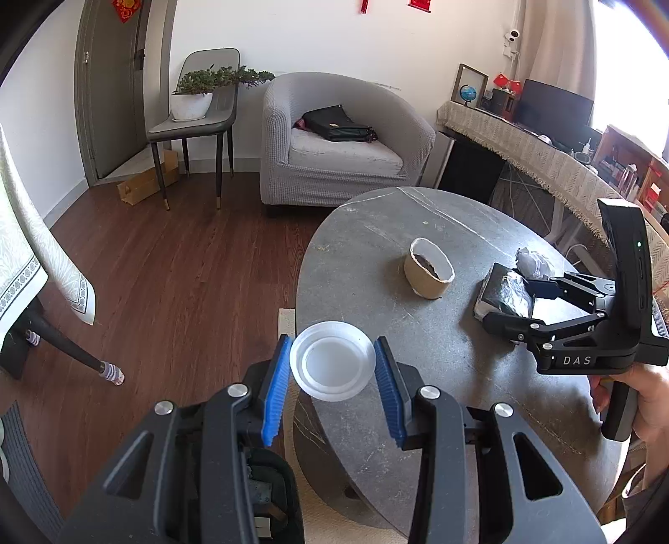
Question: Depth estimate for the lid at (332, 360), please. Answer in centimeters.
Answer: Roughly 12 cm from the viewpoint.

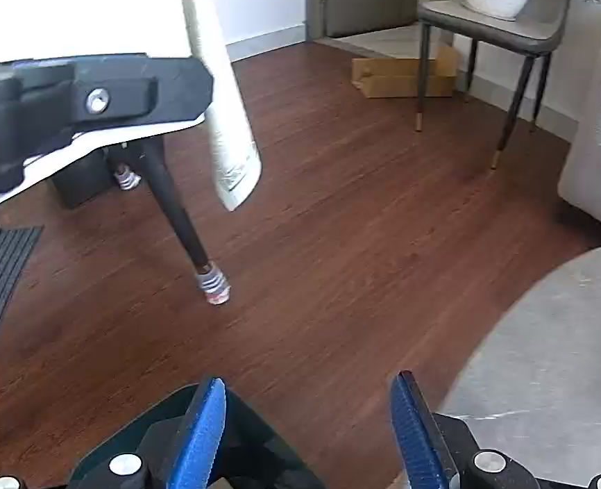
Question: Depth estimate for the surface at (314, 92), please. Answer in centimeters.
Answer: Roughly 161 cm from the viewpoint.

